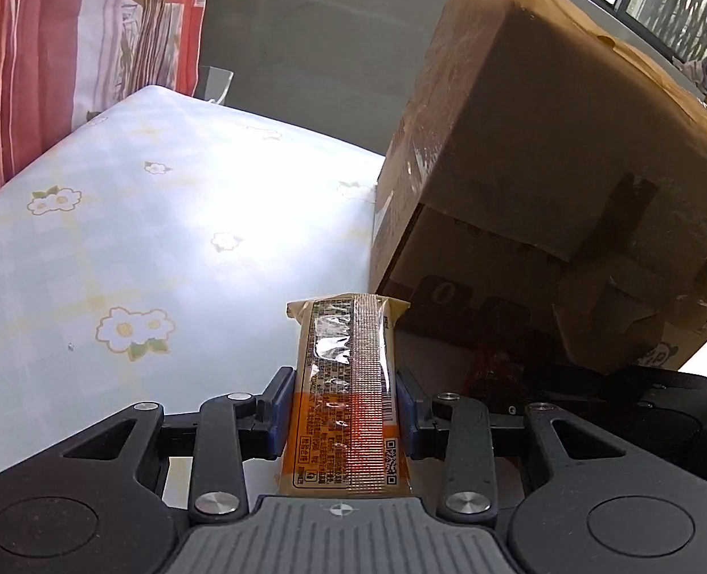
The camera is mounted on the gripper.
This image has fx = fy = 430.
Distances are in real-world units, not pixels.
Euclidean distance pixel [637, 7] to pixel [577, 449] - 2.059 m
pixel [363, 470] → the orange snack bar at [347, 394] length - 0.027 m
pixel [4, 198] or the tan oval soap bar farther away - Not in this picture
direct distance pixel [662, 80]–pixel [612, 396] - 0.165 m
